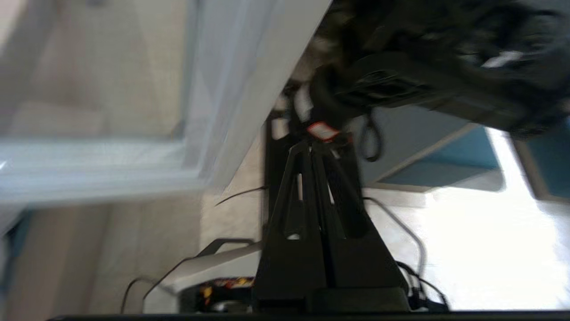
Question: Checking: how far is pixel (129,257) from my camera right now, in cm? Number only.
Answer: 110.0

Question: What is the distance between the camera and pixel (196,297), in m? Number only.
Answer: 0.957

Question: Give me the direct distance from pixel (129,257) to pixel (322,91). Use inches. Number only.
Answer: 42.0

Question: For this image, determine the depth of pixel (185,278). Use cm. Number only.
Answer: 94.7

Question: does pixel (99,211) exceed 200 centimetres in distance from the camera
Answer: No

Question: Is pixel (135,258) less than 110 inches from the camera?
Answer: Yes

